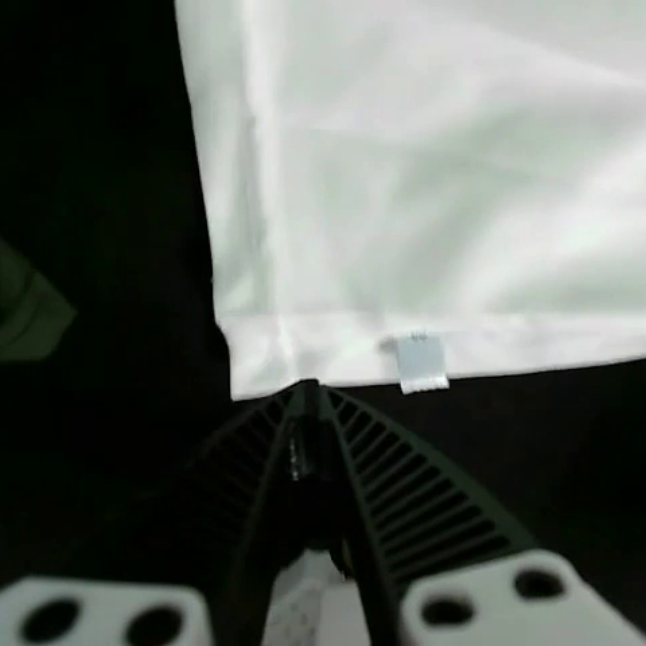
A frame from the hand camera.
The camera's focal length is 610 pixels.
The distance between the camera and the small white label comes out to 18 cm.
